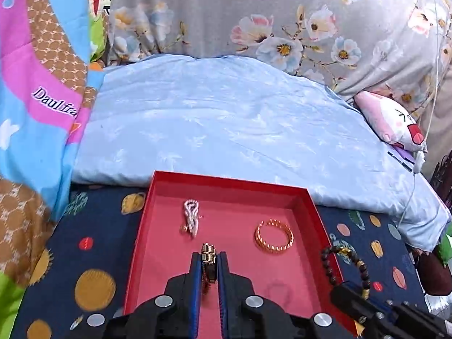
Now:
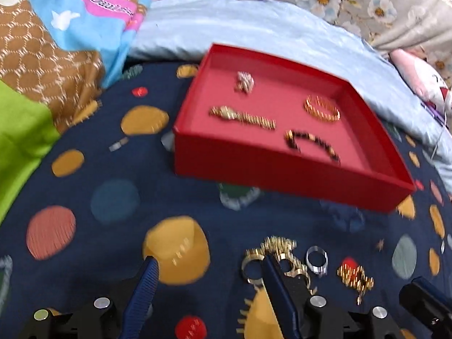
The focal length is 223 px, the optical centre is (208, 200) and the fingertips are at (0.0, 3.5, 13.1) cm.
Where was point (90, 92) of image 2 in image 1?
[40, 242]
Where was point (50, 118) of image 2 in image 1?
[10, 282]
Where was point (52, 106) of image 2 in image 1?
[9, 272]
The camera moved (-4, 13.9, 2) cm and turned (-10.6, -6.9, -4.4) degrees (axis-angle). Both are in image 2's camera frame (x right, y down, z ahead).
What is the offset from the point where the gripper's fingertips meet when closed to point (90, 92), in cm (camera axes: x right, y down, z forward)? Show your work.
Same point in image 1: (40, 242)
Lens distortion: too large to triangulate
Depth by eye ≈ 24.4 cm
Right of the camera ≈ -16.0 cm
Down from the camera ≈ -14.5 cm
Offset = (right, down, depth) - fingertips = (-16.0, -14.5, 24.4) - (0.0, 3.5, 13.1) = (-16.0, -18.0, 11.3) cm
Would closing now pinch that exact spot? no
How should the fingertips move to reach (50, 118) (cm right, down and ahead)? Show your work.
Same point in image 1: (10, 282)
Lens distortion: too large to triangulate
Depth by eye ≈ 19.5 cm
Right of the camera ≈ -18.2 cm
Down from the camera ≈ -9.5 cm
Offset = (right, down, depth) - fingertips = (-18.2, -9.5, 19.5) - (0.0, 3.5, 13.1) = (-18.2, -13.0, 6.4) cm
Would closing now pinch that exact spot? no
